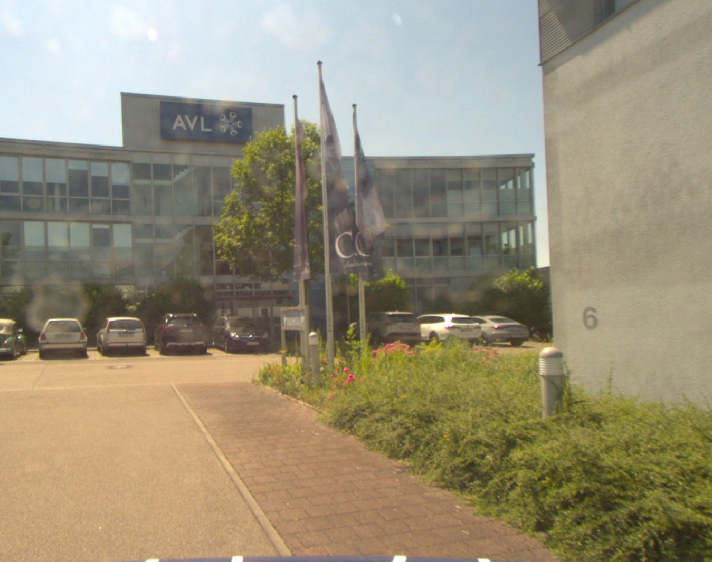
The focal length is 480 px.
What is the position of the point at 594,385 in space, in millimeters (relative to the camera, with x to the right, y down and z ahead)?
(3849, 1824, 9385)

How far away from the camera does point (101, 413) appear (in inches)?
288

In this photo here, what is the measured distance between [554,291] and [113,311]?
62.5 ft

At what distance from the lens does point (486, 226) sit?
35.2 metres

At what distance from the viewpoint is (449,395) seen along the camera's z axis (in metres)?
5.90

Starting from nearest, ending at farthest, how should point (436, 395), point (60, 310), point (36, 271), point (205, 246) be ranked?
point (436, 395), point (60, 310), point (36, 271), point (205, 246)

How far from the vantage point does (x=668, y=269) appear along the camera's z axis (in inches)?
331

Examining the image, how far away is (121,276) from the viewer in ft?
83.7

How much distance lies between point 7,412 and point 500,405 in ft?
25.3

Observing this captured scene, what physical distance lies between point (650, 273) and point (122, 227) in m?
25.0

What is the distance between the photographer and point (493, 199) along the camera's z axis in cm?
3565

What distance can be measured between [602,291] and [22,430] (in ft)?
31.6

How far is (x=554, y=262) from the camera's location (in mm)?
10247

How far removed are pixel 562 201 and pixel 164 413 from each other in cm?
813

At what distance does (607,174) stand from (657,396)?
3.61 metres

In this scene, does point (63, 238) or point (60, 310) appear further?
point (63, 238)

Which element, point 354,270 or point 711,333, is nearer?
point 711,333

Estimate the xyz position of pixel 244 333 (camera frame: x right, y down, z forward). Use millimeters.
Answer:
(-4669, 2106, 18927)

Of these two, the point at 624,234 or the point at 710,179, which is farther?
the point at 624,234

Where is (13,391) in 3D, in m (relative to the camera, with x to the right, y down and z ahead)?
(-7.73, 2.46, 9.20)

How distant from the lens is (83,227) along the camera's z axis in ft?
80.9

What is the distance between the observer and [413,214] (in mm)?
33768

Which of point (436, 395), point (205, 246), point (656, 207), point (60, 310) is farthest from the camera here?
point (205, 246)
